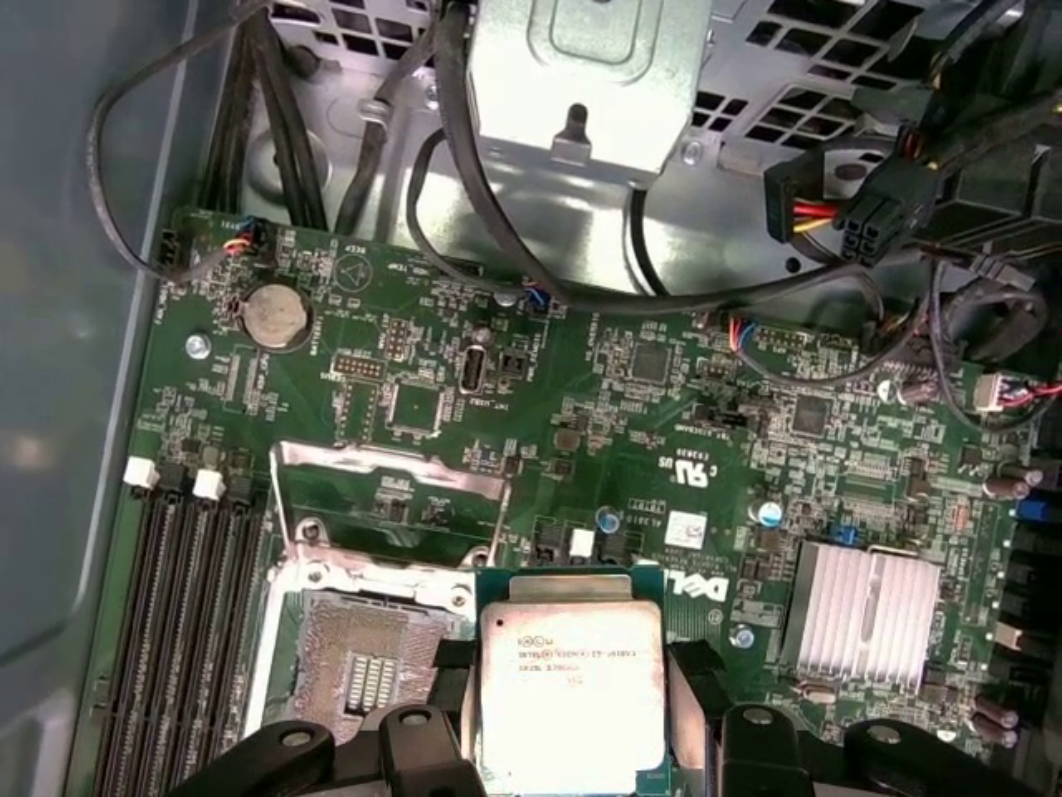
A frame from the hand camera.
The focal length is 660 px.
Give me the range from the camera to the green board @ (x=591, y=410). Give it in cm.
21.9 cm
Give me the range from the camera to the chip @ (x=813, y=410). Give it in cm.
22.4 cm
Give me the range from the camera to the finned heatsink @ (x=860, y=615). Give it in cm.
21.6 cm
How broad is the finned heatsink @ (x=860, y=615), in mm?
46 mm
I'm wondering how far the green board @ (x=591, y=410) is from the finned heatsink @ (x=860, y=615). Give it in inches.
4.4 in
